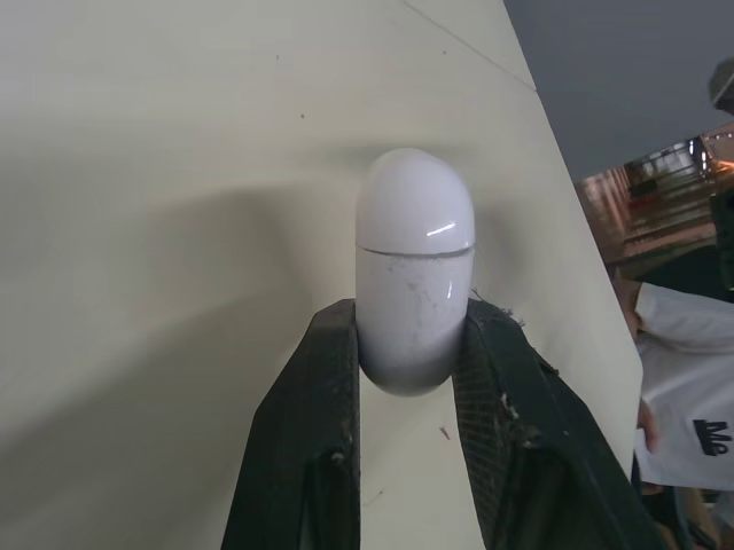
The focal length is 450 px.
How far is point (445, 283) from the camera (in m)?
0.076
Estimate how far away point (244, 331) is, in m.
0.117
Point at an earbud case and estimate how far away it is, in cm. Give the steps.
Pixel: (413, 269)
Edges: (413, 394), (416, 150)
Apparent size = √((416 - 413)² + (394 - 150)²) = 244 px
Physical size ≈ 4.4 cm
Distance = focal length · physical size / apparent size = 450 · 4.4 / 244 = 8.1 cm
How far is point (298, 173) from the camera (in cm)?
15.9
